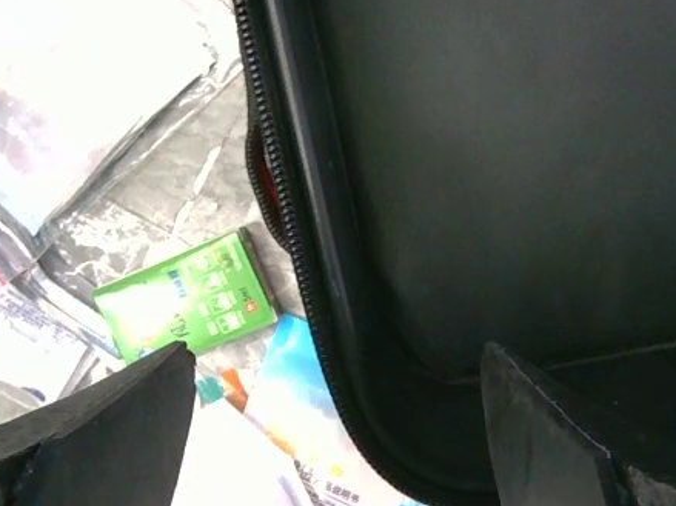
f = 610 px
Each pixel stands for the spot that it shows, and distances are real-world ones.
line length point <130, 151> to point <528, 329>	15.8 cm
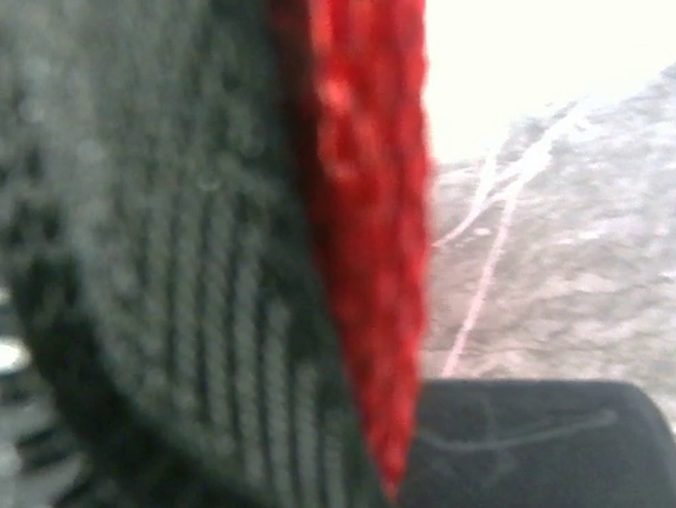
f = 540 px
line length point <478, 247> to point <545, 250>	3.9 cm
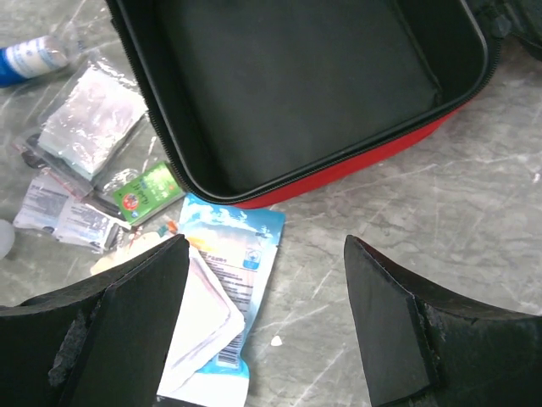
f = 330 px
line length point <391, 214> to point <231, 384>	20.2 cm
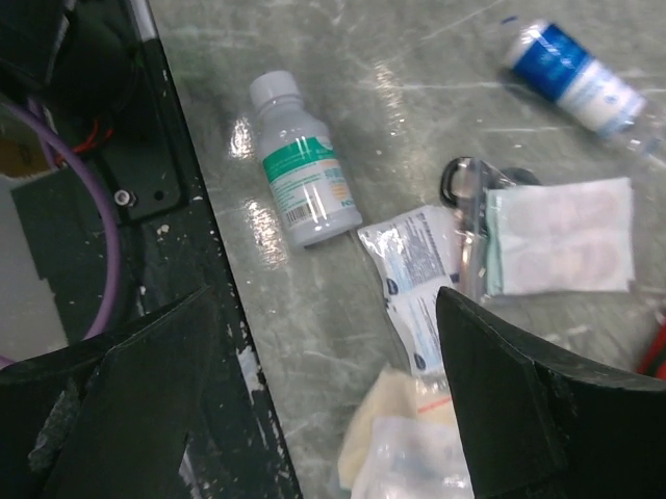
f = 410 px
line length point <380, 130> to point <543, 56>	10.4 cm
